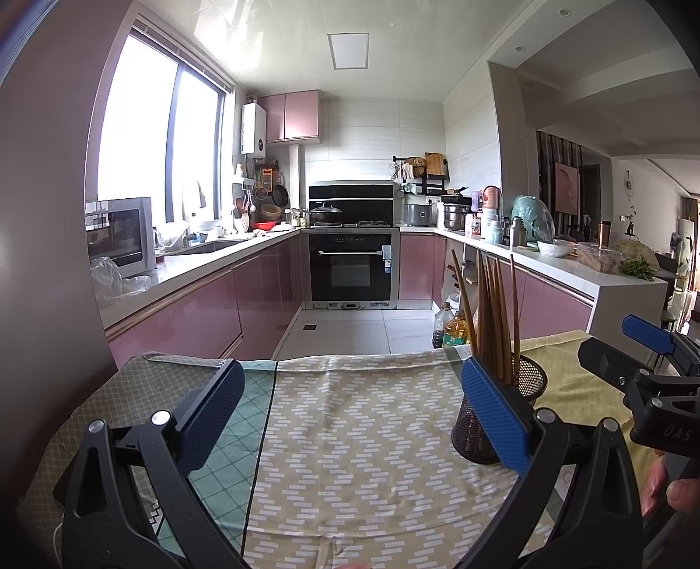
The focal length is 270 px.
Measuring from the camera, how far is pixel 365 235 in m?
2.433

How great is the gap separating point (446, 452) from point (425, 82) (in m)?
2.903

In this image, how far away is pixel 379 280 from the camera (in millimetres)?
2553

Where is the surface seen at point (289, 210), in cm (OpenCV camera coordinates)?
(-64.5, -76.3, 271.4)

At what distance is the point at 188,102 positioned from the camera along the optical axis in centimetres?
141.9

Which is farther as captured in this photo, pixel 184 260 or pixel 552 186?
pixel 552 186

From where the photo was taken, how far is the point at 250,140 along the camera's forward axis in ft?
7.086

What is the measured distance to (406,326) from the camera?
2264 millimetres

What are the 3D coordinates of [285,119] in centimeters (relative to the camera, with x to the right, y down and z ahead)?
(-69.0, -171.8, 238.8)

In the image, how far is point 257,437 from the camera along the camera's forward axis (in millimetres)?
265

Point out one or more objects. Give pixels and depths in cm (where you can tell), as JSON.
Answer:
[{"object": "black mesh cup", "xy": [532, 379]}, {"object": "patterned cloth", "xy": [372, 438], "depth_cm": 27.3}, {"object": "desk", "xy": [79, 420]}, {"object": "black oven", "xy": [353, 267], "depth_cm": 252.1}]

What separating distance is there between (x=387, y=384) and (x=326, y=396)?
9.2cm

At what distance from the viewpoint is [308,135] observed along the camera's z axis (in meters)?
2.444

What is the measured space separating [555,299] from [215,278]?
1.272 meters

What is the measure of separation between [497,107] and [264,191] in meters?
2.346

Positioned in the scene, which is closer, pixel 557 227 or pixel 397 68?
pixel 397 68

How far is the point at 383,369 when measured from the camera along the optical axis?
1.302 ft

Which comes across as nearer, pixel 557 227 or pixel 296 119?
pixel 296 119
